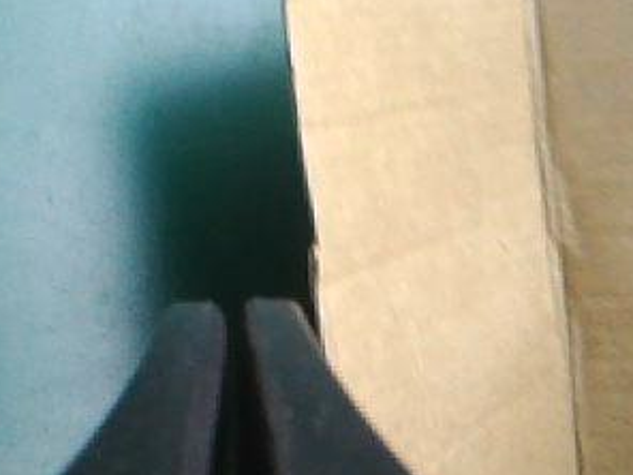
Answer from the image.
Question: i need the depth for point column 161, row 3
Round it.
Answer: 28cm

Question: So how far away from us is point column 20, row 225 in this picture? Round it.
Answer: 26cm

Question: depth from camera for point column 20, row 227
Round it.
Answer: 26cm

